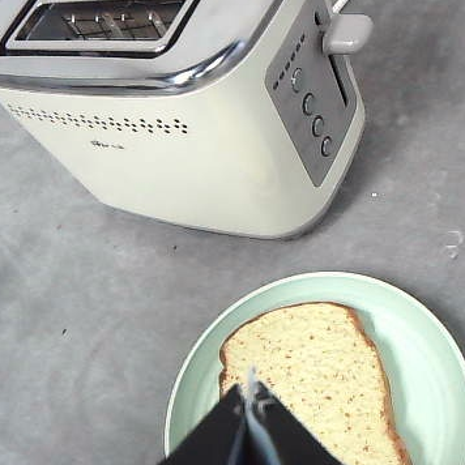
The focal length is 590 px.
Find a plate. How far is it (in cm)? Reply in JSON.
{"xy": [435, 405], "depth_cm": 36.3}
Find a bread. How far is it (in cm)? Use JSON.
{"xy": [312, 353], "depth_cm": 39.2}
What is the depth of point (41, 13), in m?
0.43
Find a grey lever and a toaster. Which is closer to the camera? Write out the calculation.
Grey lever: at (348, 32), depth ~ 37.0 cm
Toaster: at (200, 101), depth ~ 33.5 cm
Depths: 33.5 < 37.0
Answer: toaster
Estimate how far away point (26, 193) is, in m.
0.64
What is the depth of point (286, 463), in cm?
9.3
